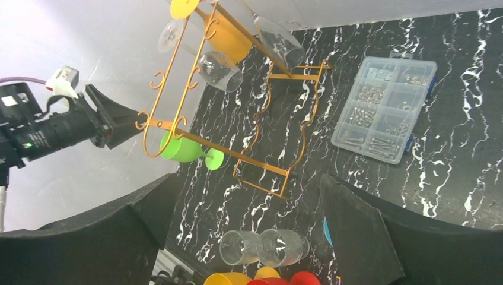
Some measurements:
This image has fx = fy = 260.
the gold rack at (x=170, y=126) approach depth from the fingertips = 18 cm
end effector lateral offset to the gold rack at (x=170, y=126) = left 11 cm
